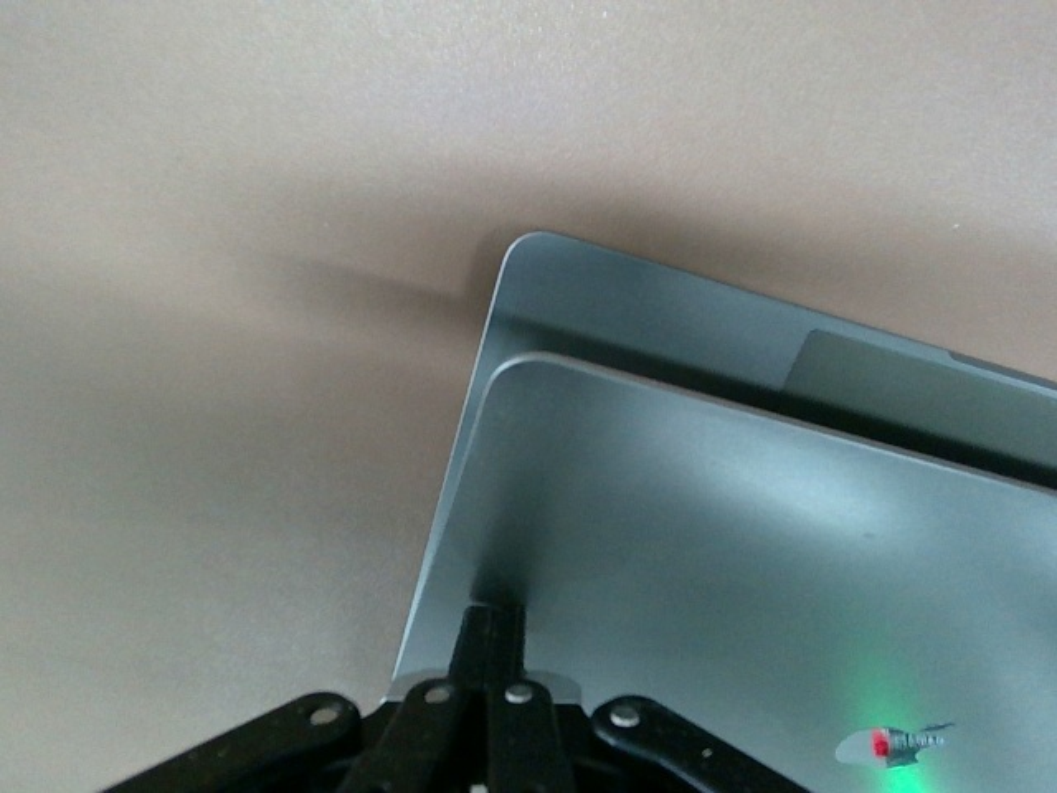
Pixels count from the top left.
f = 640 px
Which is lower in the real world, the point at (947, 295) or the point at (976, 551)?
The point at (947, 295).
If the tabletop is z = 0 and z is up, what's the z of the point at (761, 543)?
3.7 cm.
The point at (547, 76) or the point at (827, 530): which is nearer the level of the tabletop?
The point at (547, 76).
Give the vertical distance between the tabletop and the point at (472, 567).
3.5 cm.
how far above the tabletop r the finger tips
4.4 cm.
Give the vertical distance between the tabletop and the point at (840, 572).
3.7 cm.
